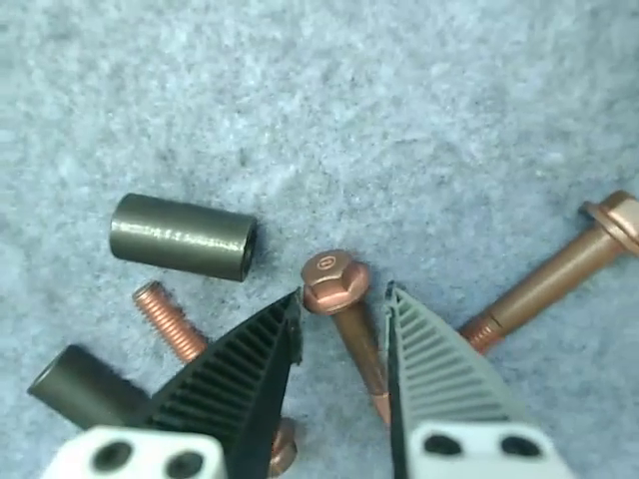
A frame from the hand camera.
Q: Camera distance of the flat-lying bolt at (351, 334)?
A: I'd estimate 0.123 meters.
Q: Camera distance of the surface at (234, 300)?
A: I'd estimate 0.136 meters.
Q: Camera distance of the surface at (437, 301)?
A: I'd estimate 0.132 meters.
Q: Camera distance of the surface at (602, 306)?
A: I'd estimate 0.130 meters.
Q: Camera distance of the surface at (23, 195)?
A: I'd estimate 0.126 meters.
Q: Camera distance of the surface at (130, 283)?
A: I'd estimate 0.136 meters.
